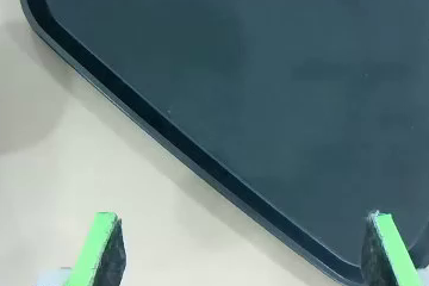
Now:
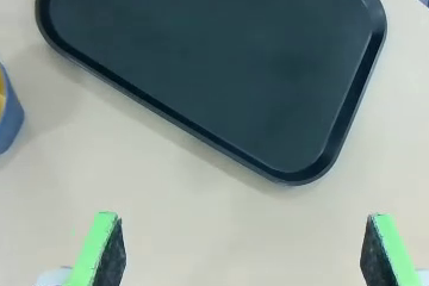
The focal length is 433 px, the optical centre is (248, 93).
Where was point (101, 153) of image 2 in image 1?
[85, 199]
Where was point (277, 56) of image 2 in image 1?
[376, 88]
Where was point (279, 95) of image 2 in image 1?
[371, 149]
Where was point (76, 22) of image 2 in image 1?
out of view
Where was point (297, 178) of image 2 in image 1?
hidden
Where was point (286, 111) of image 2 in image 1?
[377, 174]
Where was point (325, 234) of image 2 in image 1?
out of view
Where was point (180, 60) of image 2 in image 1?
[228, 74]
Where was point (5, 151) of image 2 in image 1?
out of view
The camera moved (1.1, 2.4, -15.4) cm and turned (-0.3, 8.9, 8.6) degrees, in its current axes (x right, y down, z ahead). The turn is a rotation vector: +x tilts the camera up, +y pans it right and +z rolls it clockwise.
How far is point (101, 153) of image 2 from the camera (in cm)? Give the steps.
Match in image 1: (85, 199)
Lens distortion: too large to triangulate
Depth by eye ≈ 37.7 cm
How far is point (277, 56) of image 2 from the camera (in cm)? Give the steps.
Match in image 1: (376, 88)
Lens distortion: too large to triangulate
Depth by eye ≈ 45.3 cm
